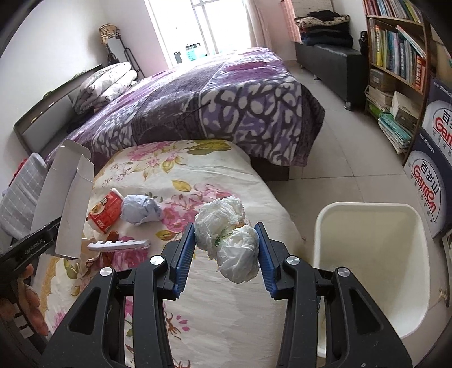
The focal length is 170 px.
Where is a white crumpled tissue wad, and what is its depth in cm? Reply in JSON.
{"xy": [226, 235], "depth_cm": 10.4}
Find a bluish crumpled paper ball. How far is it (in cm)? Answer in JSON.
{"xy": [141, 212], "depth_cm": 27.4}
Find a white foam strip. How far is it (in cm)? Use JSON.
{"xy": [119, 245], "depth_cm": 24.4}
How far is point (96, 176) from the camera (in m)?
0.487
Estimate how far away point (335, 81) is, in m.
0.877
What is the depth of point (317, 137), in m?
0.748
